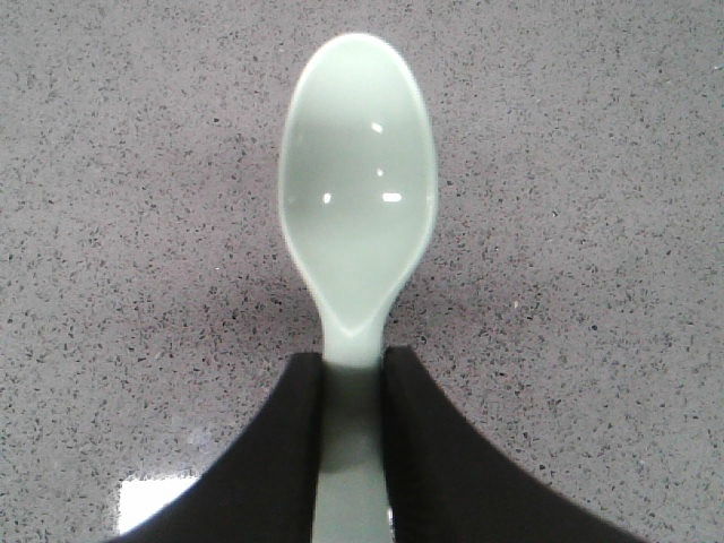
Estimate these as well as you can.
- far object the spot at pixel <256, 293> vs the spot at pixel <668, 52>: spot at pixel <668, 52>
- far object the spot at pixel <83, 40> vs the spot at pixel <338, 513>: spot at pixel <83, 40>
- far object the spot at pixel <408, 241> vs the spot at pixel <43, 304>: spot at pixel <43, 304>
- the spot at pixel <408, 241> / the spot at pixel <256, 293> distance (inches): 8.2
